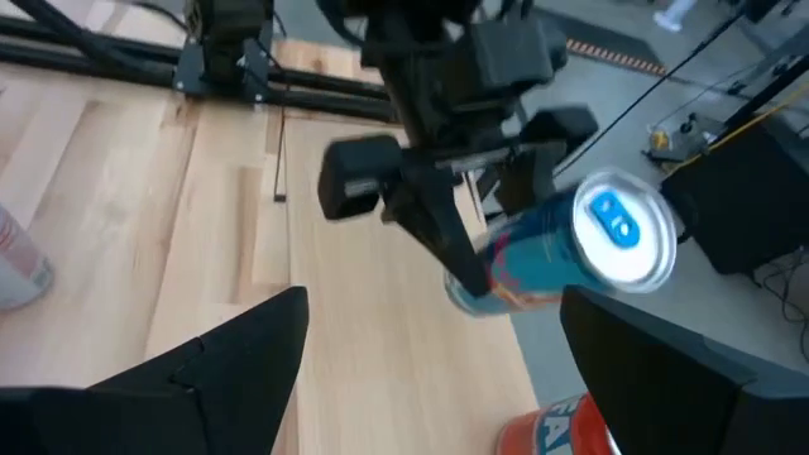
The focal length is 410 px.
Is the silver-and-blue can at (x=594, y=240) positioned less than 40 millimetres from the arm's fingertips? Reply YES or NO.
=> NO.
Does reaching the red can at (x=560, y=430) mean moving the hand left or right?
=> right
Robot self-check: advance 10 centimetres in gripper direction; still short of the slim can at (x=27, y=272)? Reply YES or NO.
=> YES.
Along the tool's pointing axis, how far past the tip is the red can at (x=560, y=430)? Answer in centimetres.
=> About 9.3 centimetres along the axis.
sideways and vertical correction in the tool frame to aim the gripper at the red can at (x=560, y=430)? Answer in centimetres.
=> Shift 8.6 centimetres right and 14.4 centimetres down.
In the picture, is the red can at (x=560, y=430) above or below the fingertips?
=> In the picture, the red can at (x=560, y=430) is below the fingertips.
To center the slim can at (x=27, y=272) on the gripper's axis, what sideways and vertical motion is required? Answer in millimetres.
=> Shift 355 millimetres left and 112 millimetres down.
